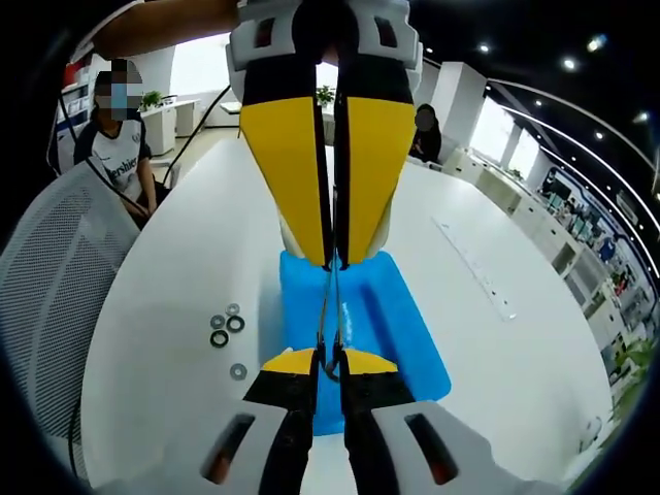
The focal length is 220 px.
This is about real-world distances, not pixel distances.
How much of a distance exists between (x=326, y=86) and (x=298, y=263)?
346.0 centimetres

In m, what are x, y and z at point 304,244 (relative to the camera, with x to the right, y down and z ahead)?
(-0.007, -0.002, 0.056)

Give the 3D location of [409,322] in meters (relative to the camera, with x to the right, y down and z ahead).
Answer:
(0.073, 0.067, 0.190)

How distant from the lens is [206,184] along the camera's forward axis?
38.3 cm

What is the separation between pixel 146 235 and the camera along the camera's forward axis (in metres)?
0.24

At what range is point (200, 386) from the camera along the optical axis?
0.447 feet

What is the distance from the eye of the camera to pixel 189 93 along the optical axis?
107.75 inches

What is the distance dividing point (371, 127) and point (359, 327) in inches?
8.05

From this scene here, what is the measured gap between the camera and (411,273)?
308 mm

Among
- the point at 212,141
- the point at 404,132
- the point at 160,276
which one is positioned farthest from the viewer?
the point at 212,141

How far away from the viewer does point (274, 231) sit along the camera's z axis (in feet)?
1.03

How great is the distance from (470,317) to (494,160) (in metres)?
5.41

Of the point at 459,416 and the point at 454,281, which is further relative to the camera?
the point at 454,281

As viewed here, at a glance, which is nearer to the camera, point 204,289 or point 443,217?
point 204,289

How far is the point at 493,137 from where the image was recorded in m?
3.37

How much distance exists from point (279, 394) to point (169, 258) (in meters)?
0.26

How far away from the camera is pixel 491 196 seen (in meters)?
2.43
